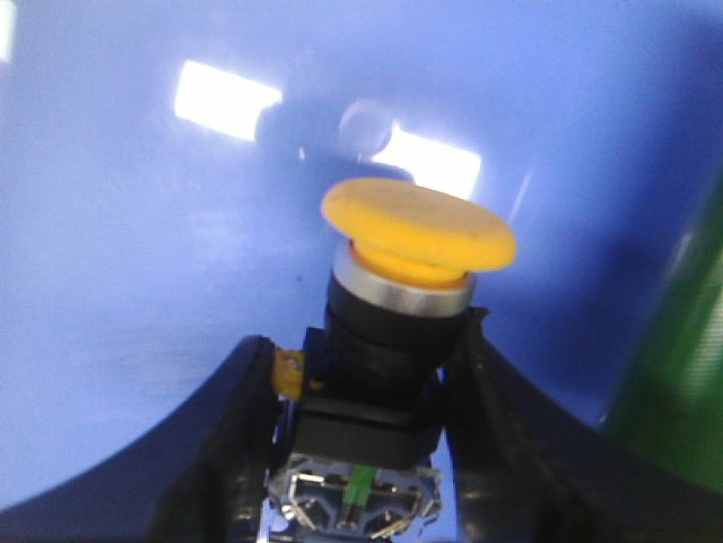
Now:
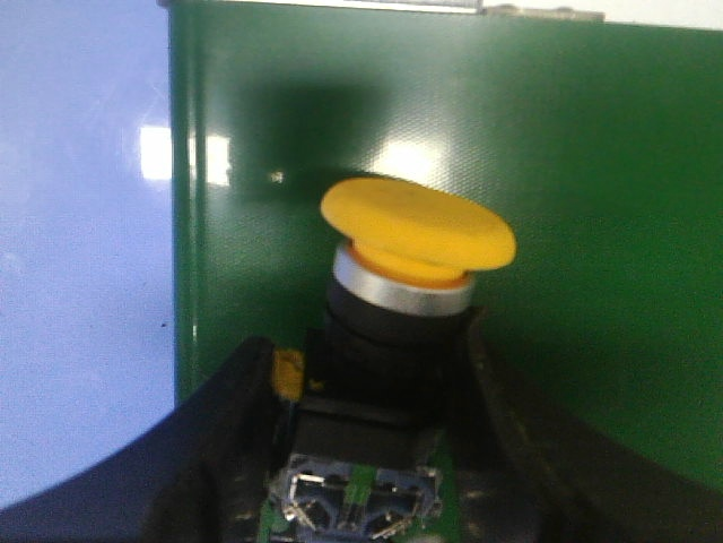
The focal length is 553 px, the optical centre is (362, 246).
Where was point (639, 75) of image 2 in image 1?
out of view
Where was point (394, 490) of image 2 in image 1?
moved
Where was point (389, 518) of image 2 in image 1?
moved
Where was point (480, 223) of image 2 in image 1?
moved
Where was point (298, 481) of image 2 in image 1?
moved
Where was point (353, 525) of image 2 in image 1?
moved
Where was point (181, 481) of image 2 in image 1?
on the gripper
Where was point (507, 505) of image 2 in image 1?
on the gripper
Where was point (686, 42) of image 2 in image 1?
out of view
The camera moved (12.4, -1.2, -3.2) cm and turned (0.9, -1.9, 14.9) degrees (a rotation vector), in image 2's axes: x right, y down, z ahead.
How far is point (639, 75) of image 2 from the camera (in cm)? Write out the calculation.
Match in image 1: out of view, so can't triangulate
Estimated depth ≈ 14.7 cm
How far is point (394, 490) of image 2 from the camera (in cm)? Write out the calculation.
Match in image 1: it moved, so can't triangulate
Estimated depth ≈ 12.2 cm
